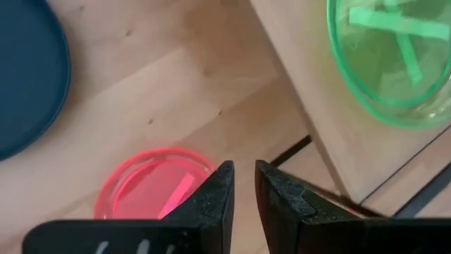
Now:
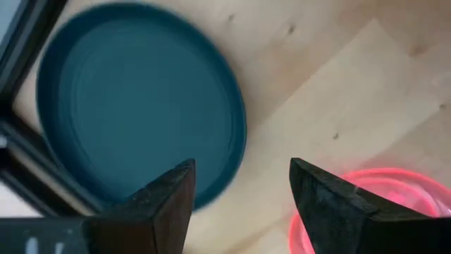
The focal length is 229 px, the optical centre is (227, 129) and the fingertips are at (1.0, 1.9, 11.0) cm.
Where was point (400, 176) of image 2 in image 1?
[197, 158]
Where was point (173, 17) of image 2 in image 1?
out of view
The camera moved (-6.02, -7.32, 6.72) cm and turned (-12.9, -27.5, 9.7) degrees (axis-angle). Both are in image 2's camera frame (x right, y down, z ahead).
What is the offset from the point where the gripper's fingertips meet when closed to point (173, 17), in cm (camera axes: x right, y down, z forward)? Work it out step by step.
In image 1: out of view, so can't triangulate
Depth by eye ≈ 17.7 cm
Right of the camera = (x − centre x) × depth ÷ focal length = (173 − 227) × 17.7 ÷ 229 = -4.2 cm
Down from the camera = (y − centre y) × depth ÷ focal length = (17 − 129) × 17.7 ÷ 229 = -8.7 cm
Offset = (right, down, depth) − fingertips = (-4.2, -8.7, 17.7) − (1.0, 1.9, 11.0) = (-5.2, -10.6, 6.7) cm
Between the fingers? no
